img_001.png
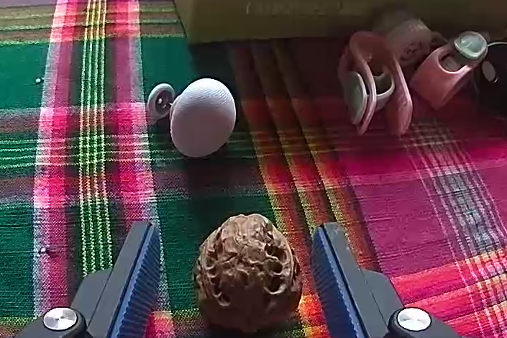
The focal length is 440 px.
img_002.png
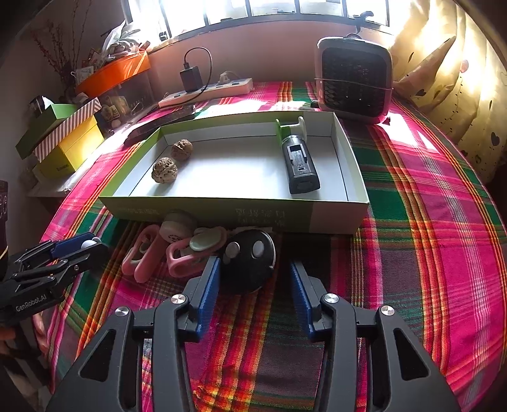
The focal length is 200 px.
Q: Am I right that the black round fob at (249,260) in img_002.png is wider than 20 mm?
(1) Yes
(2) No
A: 1
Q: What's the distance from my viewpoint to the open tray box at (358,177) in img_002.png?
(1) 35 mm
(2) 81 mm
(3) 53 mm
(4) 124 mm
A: 4
